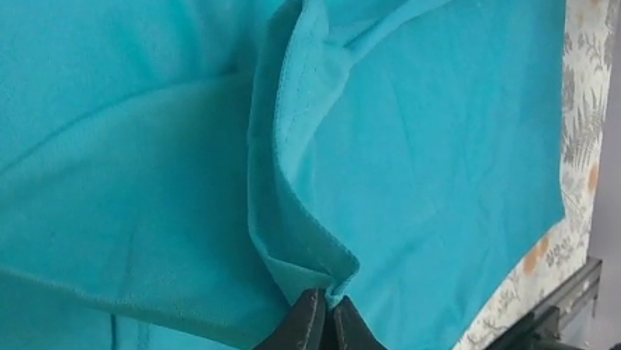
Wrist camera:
The straight-line distance between the gripper tips and the teal cloth at 183,111 is 10.0 centimetres.
